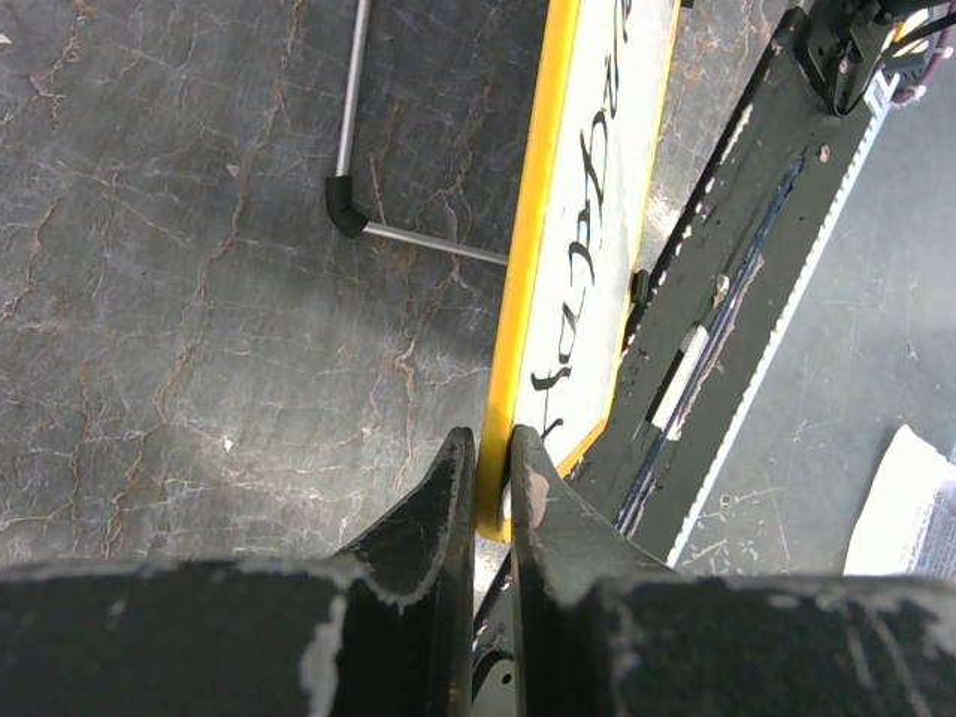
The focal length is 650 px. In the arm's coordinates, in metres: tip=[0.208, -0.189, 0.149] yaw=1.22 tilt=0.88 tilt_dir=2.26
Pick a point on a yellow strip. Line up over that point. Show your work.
Yellow strip: pixel (502, 359)
Where the gripper would land: (313, 360)
Gap right in the image ~ -0.006 m, ignoring height (the point only appears right of the landing spot because of the viewpoint)
Gap up in the image ~ 0.021 m
Image right, in the arm's axes = (cos(yaw), sin(yaw)) = (cos(1.22), sin(1.22)) = (0.344, 0.939)
Image up, in the arm's axes = (-sin(yaw), cos(yaw)) = (-0.939, 0.344)
Move = gap right * image right + gap up * image up = -0.006 * (0.344, 0.939) + 0.021 * (-0.939, 0.344) = (-0.022, 0.002) m
Target = tip + move = (0.208, -0.189) + (-0.022, 0.002) = (0.186, -0.187) m
Distance to move = sqrt((-0.022)**2 + 0.002**2) = 0.022 m
Lined up to begin with (within 0.02 m)? 0.022 >= 0.02, so no
